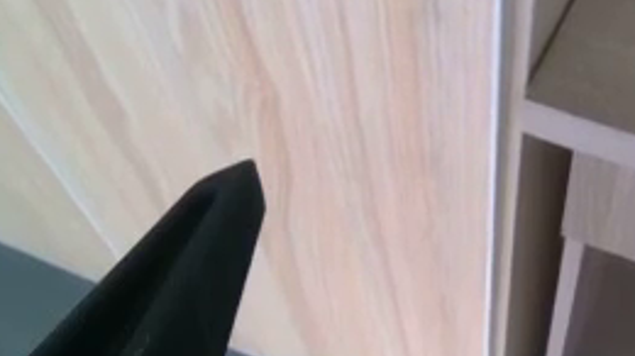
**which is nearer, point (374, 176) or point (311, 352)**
point (374, 176)

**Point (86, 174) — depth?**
805 millimeters

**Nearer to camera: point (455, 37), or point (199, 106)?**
point (455, 37)

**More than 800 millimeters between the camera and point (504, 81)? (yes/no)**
no

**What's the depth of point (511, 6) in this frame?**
379 millimeters

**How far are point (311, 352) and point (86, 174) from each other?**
311 millimeters

